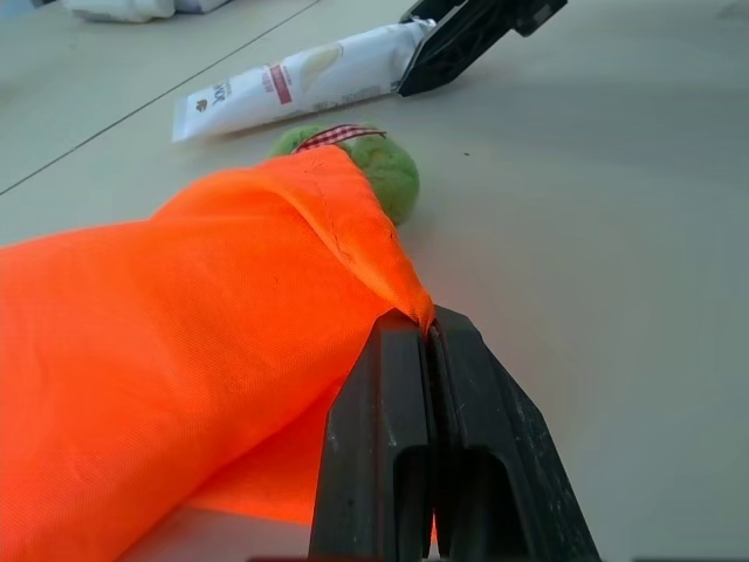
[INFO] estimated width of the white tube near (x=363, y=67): 1.3 inches.
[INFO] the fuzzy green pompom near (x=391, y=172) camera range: 7.3 inches.
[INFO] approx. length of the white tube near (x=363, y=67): 5.8 inches.
